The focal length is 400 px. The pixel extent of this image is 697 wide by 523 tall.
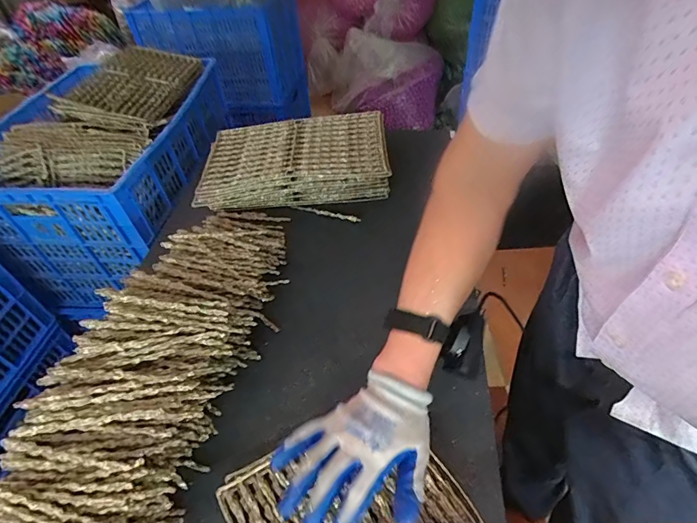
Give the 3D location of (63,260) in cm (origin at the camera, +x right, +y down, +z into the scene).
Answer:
(-68.8, -0.2, 95.5)

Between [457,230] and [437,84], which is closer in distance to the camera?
[457,230]

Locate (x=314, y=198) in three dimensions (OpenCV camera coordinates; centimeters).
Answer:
(-6.8, -12.3, 78.9)

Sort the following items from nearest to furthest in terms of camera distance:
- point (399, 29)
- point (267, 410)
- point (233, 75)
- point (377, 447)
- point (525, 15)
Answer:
point (525, 15)
point (377, 447)
point (267, 410)
point (233, 75)
point (399, 29)

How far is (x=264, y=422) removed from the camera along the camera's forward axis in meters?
0.530

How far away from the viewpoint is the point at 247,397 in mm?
550

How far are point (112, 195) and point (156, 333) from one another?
1.338 feet

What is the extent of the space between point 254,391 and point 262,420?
4.2 centimetres

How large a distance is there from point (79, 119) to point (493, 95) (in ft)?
3.057

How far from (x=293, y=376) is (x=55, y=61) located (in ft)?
6.383

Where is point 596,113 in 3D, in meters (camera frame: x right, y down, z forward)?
(0.167, -0.099, 0.270)

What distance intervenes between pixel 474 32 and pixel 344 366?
1.660 metres

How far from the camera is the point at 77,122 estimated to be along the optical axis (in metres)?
0.889

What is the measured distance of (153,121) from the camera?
3.037ft

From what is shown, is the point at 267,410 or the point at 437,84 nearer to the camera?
the point at 267,410

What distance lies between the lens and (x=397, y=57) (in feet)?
6.824

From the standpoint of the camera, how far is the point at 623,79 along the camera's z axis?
22.3 cm

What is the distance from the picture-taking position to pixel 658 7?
0.188m

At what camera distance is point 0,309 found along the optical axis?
0.896 meters

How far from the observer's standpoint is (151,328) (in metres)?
0.504

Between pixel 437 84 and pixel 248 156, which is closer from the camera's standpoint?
pixel 248 156

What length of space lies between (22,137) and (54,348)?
536 mm

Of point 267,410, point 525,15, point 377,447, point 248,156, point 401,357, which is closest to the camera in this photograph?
point 525,15
